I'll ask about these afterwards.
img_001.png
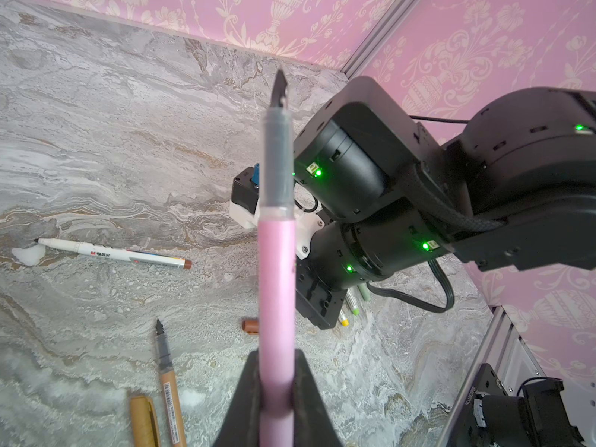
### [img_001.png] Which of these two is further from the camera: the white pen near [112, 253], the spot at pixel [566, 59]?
The spot at pixel [566, 59]

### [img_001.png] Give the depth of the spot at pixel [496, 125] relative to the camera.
~15.5 cm

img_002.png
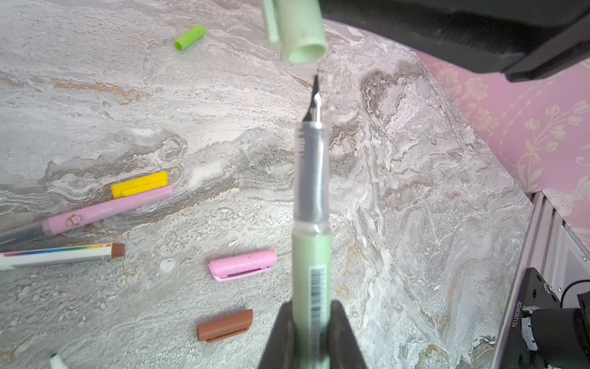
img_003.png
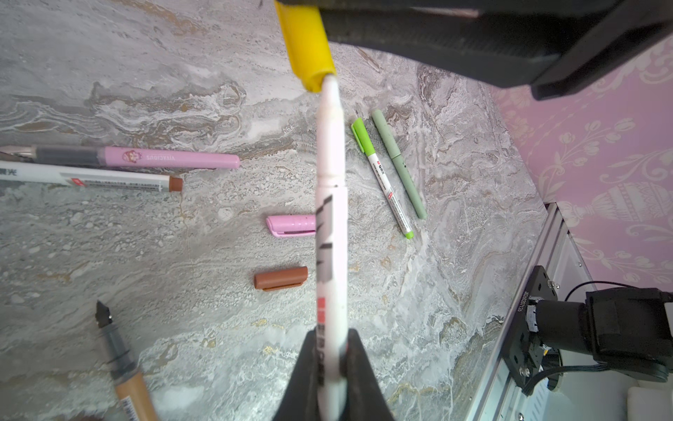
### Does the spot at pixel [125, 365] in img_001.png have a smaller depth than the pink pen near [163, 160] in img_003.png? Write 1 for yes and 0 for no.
0

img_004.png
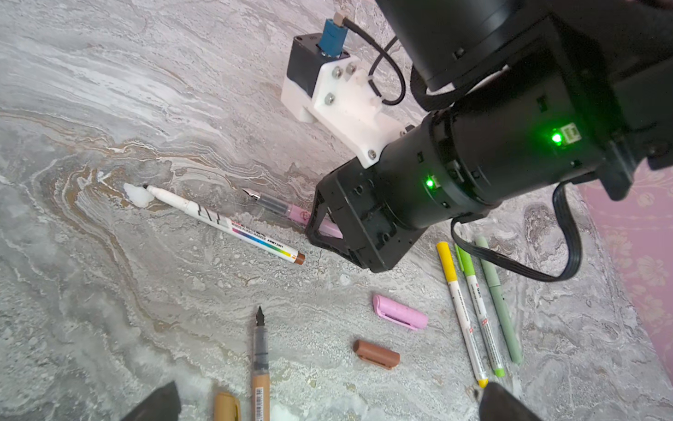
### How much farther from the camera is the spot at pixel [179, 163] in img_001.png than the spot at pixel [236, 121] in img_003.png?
11.1 cm

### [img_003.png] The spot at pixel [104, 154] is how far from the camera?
~14.7 cm

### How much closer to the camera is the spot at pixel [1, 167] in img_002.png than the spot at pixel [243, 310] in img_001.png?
7.4 cm

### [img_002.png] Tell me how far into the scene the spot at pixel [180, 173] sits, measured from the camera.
~26.3 cm

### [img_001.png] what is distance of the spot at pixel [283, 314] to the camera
~7.4 cm

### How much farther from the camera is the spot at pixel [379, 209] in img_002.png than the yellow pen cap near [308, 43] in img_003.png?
28.0 cm

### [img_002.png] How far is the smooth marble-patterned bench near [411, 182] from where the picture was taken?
~39.2 cm

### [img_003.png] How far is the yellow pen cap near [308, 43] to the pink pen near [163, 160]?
~14.7 cm

